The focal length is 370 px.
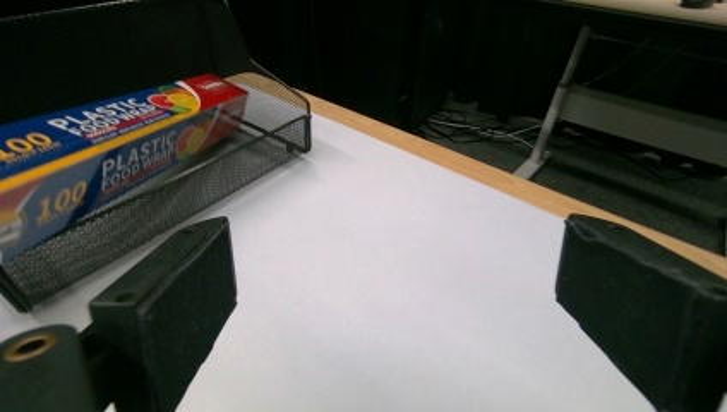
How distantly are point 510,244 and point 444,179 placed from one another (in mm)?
115

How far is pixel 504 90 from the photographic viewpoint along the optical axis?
1891 millimetres

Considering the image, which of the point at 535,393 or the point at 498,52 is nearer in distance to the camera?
the point at 535,393

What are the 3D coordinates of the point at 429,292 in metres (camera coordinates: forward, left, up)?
(0.311, -0.056, -0.073)

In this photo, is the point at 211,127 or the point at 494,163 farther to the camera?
the point at 494,163

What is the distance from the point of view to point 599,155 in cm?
181.6

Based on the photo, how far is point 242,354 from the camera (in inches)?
10.25

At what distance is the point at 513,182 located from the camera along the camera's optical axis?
0.456 meters

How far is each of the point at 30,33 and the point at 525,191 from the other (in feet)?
1.702

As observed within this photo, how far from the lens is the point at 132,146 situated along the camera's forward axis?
314mm

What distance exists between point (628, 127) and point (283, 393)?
1.672 metres

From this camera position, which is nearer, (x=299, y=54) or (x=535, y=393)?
(x=535, y=393)

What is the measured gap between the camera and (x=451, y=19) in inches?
63.44

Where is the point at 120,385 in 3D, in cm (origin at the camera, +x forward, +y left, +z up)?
(6.2, 4.0, -3.0)

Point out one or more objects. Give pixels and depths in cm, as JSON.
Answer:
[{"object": "box", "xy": [110, 155], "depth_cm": 29.8}]

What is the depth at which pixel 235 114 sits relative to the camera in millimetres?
428

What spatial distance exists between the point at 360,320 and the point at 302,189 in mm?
176

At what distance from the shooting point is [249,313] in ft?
0.940
